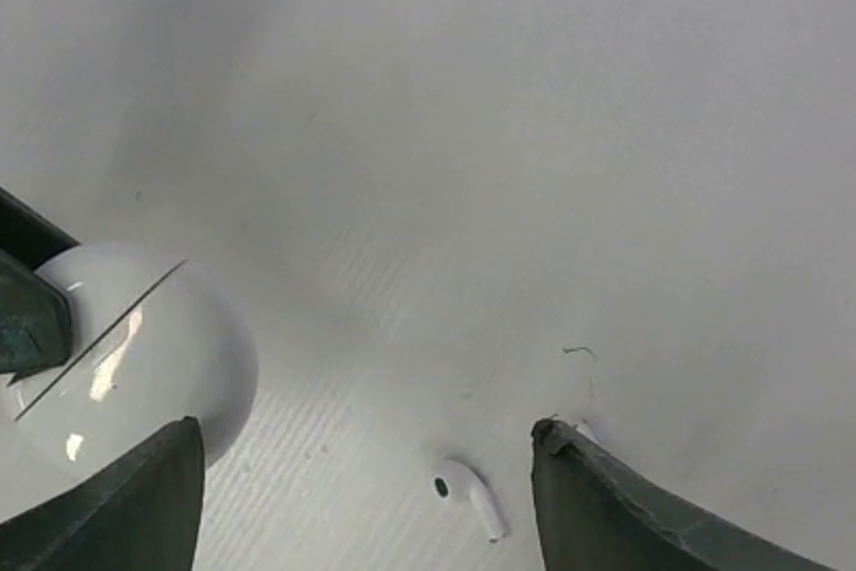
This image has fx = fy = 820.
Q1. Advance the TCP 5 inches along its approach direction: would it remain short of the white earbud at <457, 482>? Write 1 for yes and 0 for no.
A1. 0

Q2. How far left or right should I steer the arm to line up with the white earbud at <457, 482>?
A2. About 1.1 inches to the right, I think.

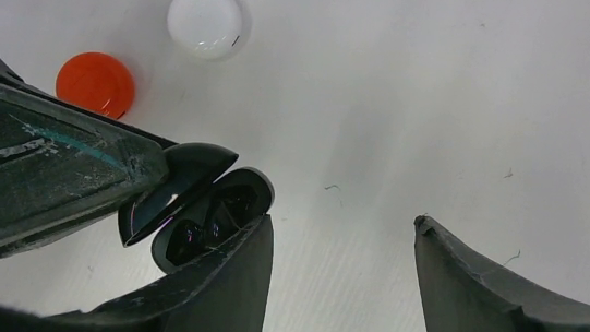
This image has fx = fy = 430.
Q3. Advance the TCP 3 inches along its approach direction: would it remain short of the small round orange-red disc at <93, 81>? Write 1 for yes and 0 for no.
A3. 1

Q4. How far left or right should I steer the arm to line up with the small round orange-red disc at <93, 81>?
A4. About 6.5 inches to the left, I think.

